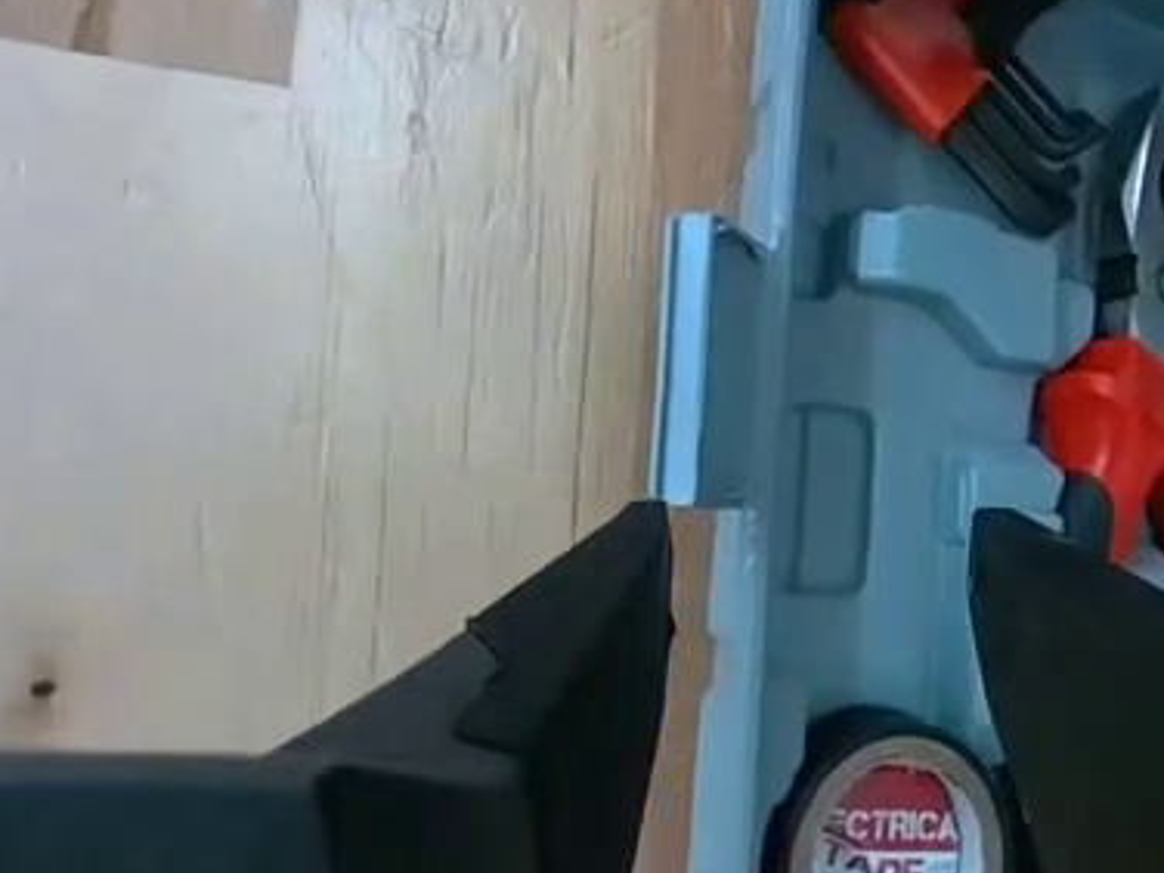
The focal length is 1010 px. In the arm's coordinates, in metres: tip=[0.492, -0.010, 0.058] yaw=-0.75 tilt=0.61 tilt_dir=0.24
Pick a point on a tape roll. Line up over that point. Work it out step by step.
Tape roll: at (899, 815)
Going straight down, the gripper lands at: (654, 543)
Offset right in the image: about 0.038 m
Offset up in the image: about -0.044 m
Image right, in the arm's axes = (cos(yaw), sin(yaw)) = (cos(-0.75), sin(-0.75)) = (0.732, -0.682)
Image up, in the arm's axes = (-sin(yaw), cos(yaw)) = (0.682, 0.732)
Move = offset right * image right + offset up * image up = 0.038 * (0.732, -0.682) + (-0.044) * (0.682, 0.732) = (-0.002, -0.058) m
New position = tip + move = (0.492, -0.010) + (-0.002, -0.058) = (0.490, -0.068) m
Distance to move = sqrt((-0.002)^2 + (-0.058)^2) = 0.058 m
Lined up before the move (within 0.02 m)? 0.058 >= 0.02, so no
